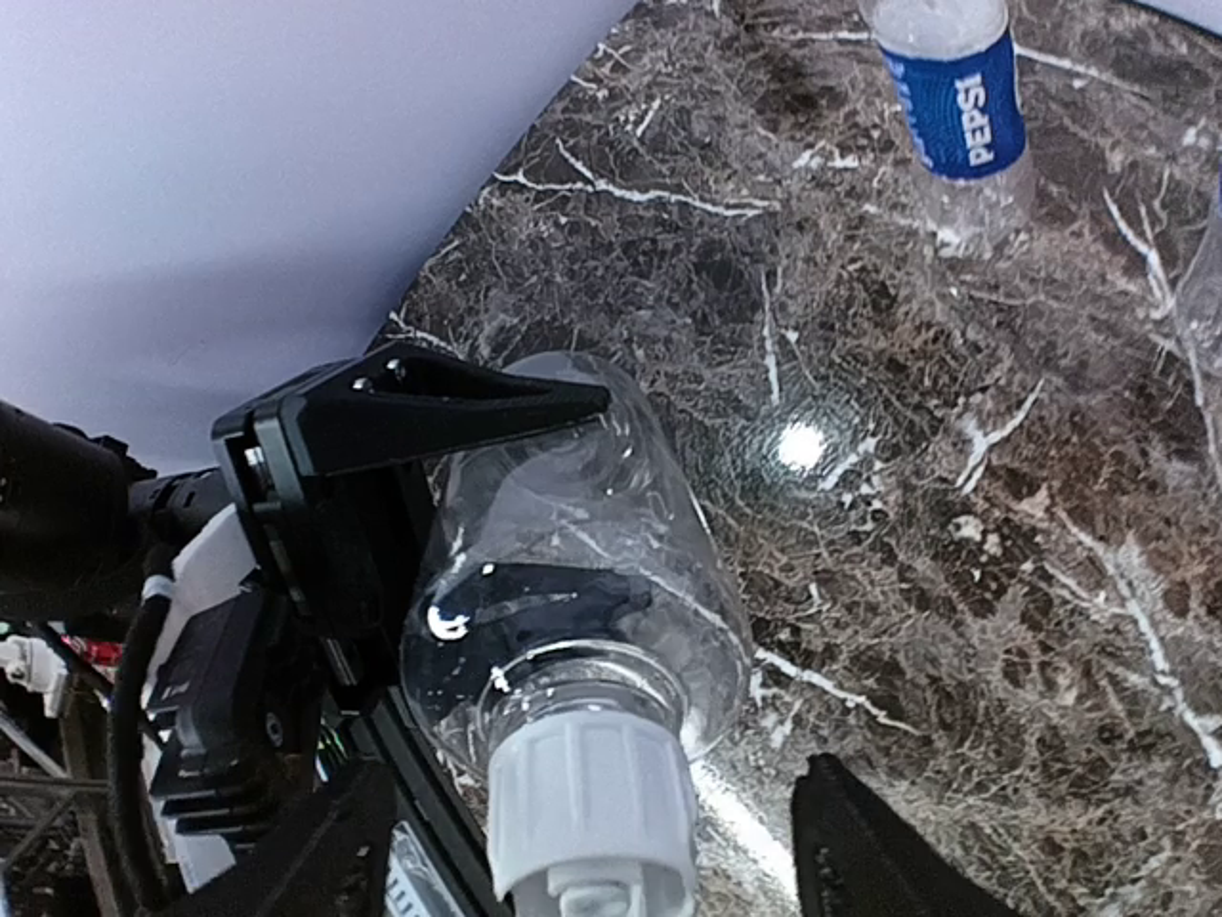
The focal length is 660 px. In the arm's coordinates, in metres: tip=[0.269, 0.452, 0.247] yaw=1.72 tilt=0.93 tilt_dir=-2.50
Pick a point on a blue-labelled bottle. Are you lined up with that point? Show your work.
Blue-labelled bottle: pixel (948, 48)
Spot straight below the gripper: (595, 792)
Error right in the image ≈ 0.100 m
Error up in the image ≈ 0.221 m
Image right, in the arm's axes = (cos(yaw), sin(yaw)) = (cos(1.72), sin(1.72)) = (-0.149, 0.989)
Image up, in the arm's axes = (-sin(yaw), cos(yaw)) = (-0.989, -0.149)
Move = error right × image right + error up × image up = 0.100 × (-0.149, 0.989) + 0.221 × (-0.989, -0.149) = (-0.233, 0.066) m
New position = tip + move = (0.269, 0.452) + (-0.233, 0.066) = (0.036, 0.518) m
Length of the move = √((-0.233)² + 0.066²) = 0.242 m
Lined up (within 0.02 m)? 0.242 ≥ 0.02, so no
